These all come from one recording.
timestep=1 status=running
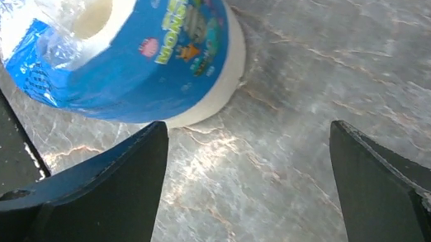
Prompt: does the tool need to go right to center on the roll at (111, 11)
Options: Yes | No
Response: No

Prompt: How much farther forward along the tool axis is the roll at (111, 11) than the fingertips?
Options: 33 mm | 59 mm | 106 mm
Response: 33 mm

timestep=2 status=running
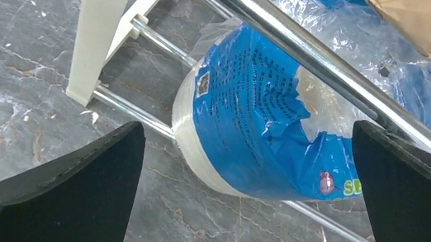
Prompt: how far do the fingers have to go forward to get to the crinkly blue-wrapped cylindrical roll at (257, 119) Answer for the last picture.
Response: 6 mm

